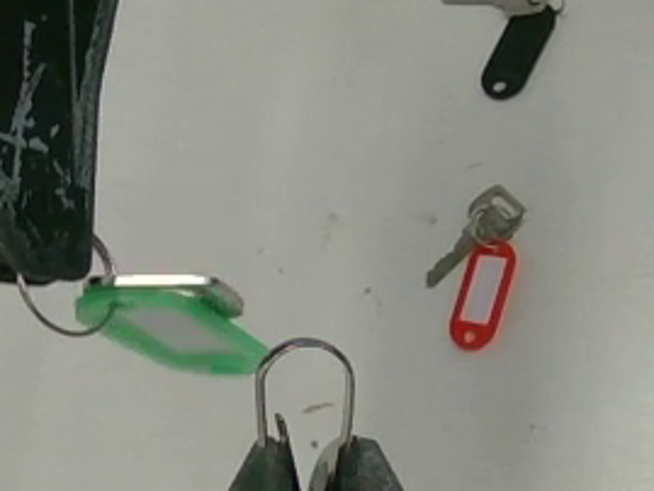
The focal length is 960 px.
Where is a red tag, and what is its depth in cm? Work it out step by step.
Pixel: (492, 263)
Edges: (467, 351), (498, 243)
Size in pixels = sqrt((498 - 467)^2 + (351 - 243)^2) = 112 px
Physical size ≈ 4.8 cm
Distance = focal length * physical size / size in pixels = 960 * 4.8 / 112 = 41.1 cm
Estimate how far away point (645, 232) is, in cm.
38.2
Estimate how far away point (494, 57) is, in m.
0.43
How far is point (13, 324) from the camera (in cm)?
52.0
